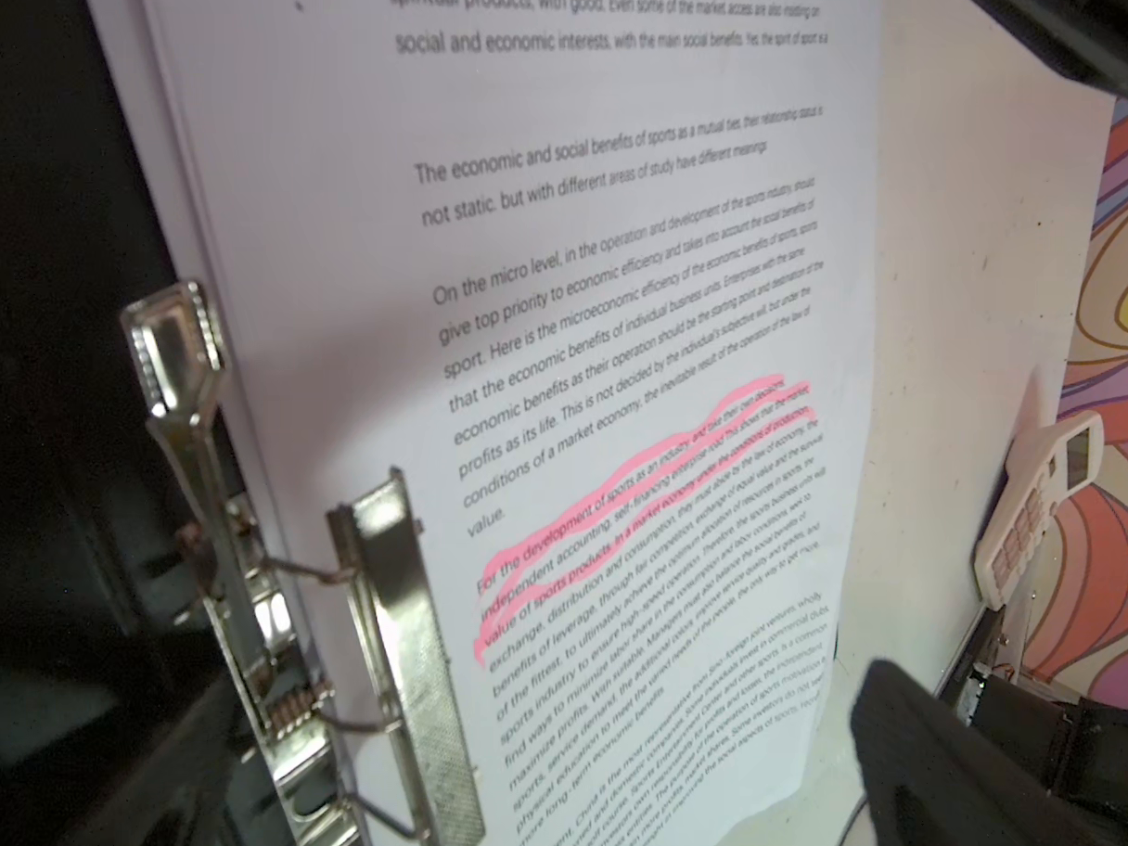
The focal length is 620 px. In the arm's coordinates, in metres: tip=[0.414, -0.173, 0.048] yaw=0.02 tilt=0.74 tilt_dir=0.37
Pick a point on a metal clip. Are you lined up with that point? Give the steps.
Metal clip: pixel (403, 655)
Going straight down, the gripper lands at: (411, 608)
Gap right in the picture ~ -0.014 m
Gap up in the picture ~ 0.009 m (measured in the arm's xy plane; from this camera angle, the point appears below the landing spot)
Picture right, in the arm's axes = (cos(yaw), sin(yaw)) = (cos(0.02), sin(0.02)) = (1.000, 0.020)
Picture up, in the arm's axes = (-sin(yaw), cos(yaw)) = (-0.020, 1.000)
Move = gap right * picture right + gap up * picture up = -0.014 * (1.000, 0.020) + 0.009 * (-0.020, 1.000) = (-0.014, 0.009) m
New position = tip + move = (0.414, -0.173) + (-0.014, 0.009) = (0.400, -0.164) m
Length of the move = sqrt((-0.014)**2 + 0.009**2) = 0.017 m
Lined up (within 0.02 m)? 0.017 < 0.02, so yes
